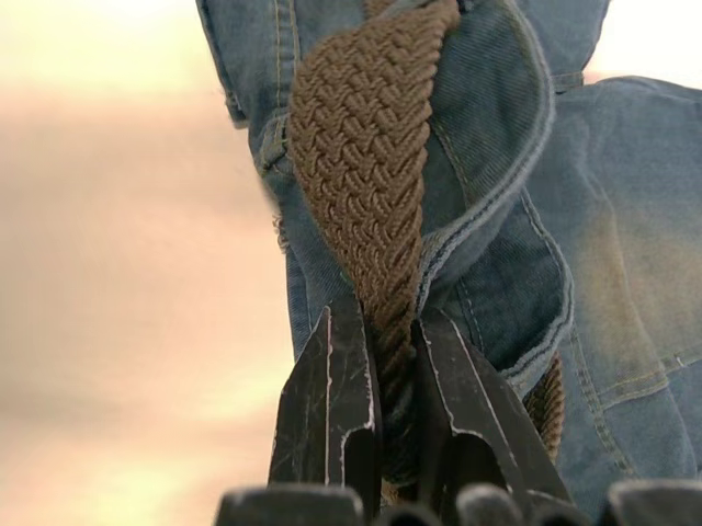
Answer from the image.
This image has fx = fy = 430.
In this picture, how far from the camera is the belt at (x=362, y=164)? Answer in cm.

9.0

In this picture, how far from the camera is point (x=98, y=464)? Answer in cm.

13.3

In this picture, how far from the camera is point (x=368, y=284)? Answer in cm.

8.3

